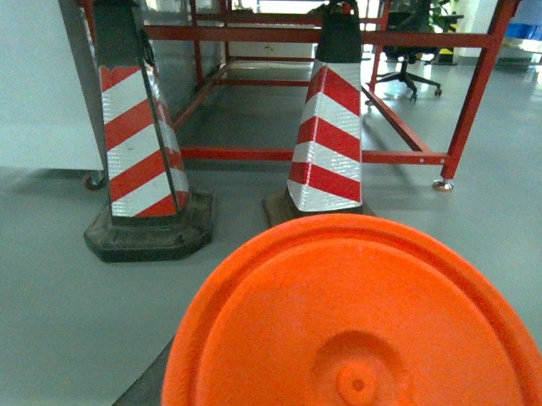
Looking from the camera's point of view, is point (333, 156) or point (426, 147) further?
point (426, 147)

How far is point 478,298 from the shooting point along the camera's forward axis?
0.246 feet

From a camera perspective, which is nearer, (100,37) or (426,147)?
(100,37)

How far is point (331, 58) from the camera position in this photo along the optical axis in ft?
2.868

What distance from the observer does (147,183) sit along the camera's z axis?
0.948 meters

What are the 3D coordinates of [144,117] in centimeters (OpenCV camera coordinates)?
(-34.1, -24.1, 87.5)

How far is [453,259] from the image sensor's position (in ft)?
0.248

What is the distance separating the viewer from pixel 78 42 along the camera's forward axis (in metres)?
1.078

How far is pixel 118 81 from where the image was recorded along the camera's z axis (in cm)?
83.2

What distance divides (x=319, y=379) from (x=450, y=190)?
150.3 centimetres

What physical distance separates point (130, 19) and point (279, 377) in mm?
933

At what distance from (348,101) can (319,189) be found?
0.263 meters

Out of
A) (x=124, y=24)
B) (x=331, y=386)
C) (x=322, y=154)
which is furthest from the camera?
(x=322, y=154)

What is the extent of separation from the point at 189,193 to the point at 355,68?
0.635 metres

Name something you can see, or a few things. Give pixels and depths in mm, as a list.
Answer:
- large round orange plastic disc (356,321): 85 mm

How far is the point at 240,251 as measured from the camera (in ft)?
0.277

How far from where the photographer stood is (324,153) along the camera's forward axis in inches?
38.31

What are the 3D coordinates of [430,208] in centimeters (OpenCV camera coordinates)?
(57.5, -0.7, 127.5)
